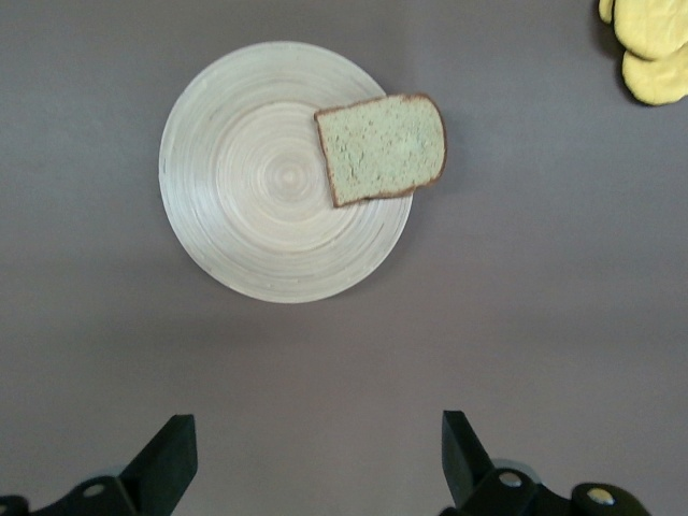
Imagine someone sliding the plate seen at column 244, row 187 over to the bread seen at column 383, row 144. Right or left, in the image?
Right
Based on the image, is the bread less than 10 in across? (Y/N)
Y
